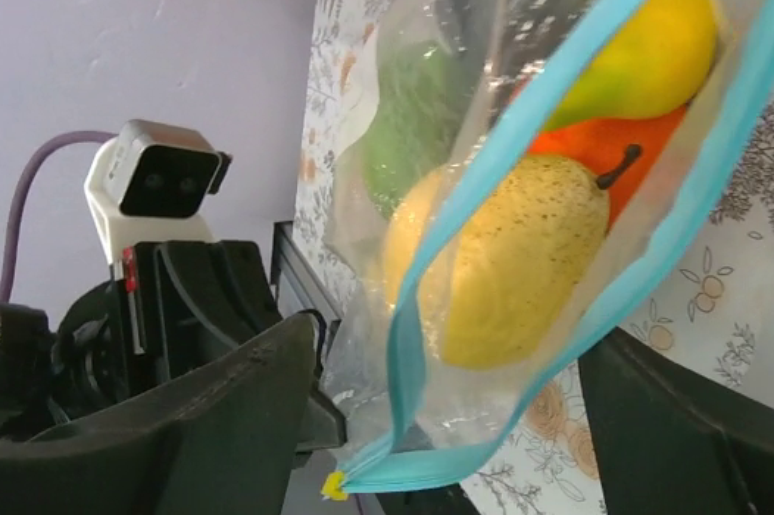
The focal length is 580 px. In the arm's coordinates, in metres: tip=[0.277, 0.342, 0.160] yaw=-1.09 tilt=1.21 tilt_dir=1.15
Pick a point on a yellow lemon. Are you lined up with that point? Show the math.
Yellow lemon: at (493, 283)
Where the gripper would land, going straight down: (761, 293)
Gap right in the picture ≈ -0.015 m
Gap up in the picture ≈ 0.008 m
Picture right, in the arm's axes = (cos(yaw), sin(yaw)) = (cos(-1.09), sin(-1.09)) = (0.462, -0.887)
Picture up, in the arm's axes = (-sin(yaw), cos(yaw)) = (0.887, 0.462)
Move = gap right × picture right + gap up × picture up = -0.015 × (0.462, -0.887) + 0.008 × (0.887, 0.462) = (0.000, 0.017) m
New position = tip + move = (0.277, 0.342) + (0.000, 0.017) = (0.277, 0.359) m
Distance to move = √(0.000² + 0.017²) = 0.017 m
Lined up (within 0.02 m)? 0.017 < 0.02, so yes
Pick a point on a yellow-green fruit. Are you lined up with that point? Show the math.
Yellow-green fruit: at (649, 40)
Where the gripper would land, going straight down: (761, 293)
Gap right in the picture ≈ 0.003 m
Gap up in the picture ≈ 0.084 m
Picture right, in the arm's axes = (cos(yaw), sin(yaw)) = (cos(-1.09), sin(-1.09)) = (0.462, -0.887)
Picture up, in the arm's axes = (-sin(yaw), cos(yaw)) = (0.887, 0.462)
Move = gap right × picture right + gap up × picture up = 0.003 × (0.462, -0.887) + 0.084 × (0.887, 0.462) = (0.076, 0.036) m
New position = tip + move = (0.277, 0.342) + (0.076, 0.036) = (0.353, 0.378) m
Distance to move = √(0.076² + 0.036²) = 0.084 m
Lined up (within 0.02 m)? 0.084 ≥ 0.02, so no
